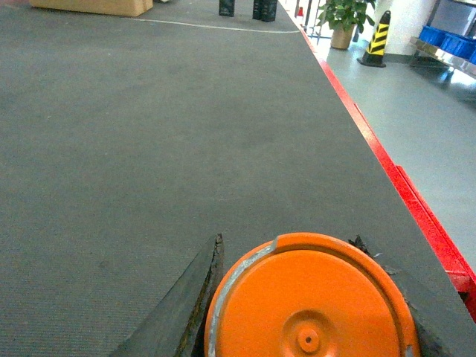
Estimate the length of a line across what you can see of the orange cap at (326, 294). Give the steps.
Physical size: about 4.2 cm
Edges: (214, 294), (401, 294)
Apparent size = 401 - 214 = 187 px
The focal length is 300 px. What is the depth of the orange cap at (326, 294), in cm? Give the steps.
Depth = focal length * physical size / apparent size = 300 * 4.2 / 187 = 6.7 cm
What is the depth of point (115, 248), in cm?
33.5
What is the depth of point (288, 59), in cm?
99.3
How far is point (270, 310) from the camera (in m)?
0.06
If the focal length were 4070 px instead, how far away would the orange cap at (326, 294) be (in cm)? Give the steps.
Depth = focal length * physical size / apparent size = 4070 * 4.2 / 187 = 91.4 cm
